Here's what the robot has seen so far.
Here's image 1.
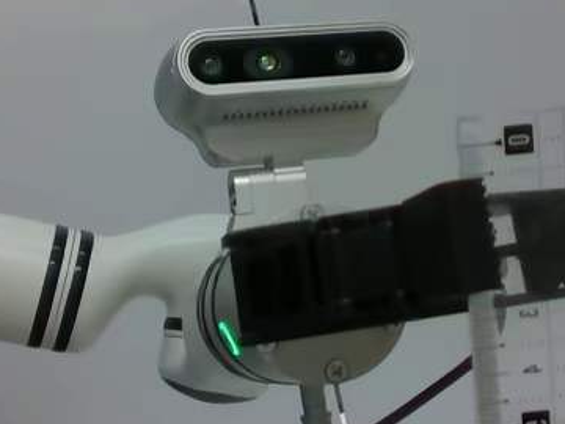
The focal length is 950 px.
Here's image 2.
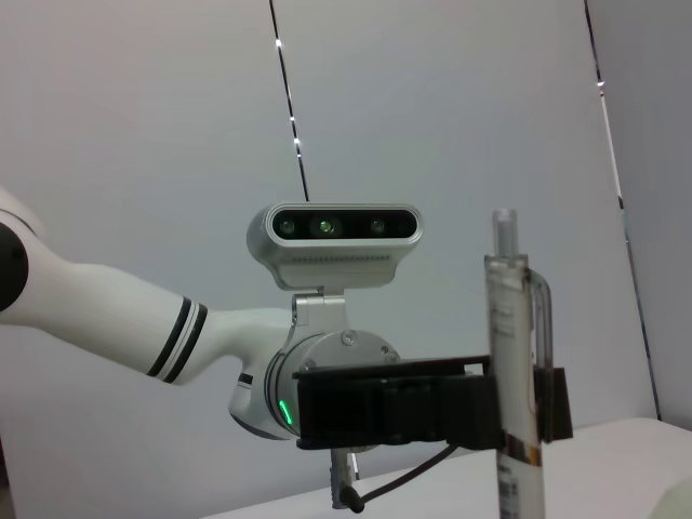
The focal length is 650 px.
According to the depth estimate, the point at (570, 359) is 86.1 cm from the camera.
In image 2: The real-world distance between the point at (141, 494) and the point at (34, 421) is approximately 15.2 cm.
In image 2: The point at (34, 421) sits 77.8 cm from the camera.
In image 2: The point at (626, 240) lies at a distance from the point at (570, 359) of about 17.4 cm.
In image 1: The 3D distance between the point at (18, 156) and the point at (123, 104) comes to 9.7 cm.
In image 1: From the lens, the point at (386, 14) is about 80.9 cm away.
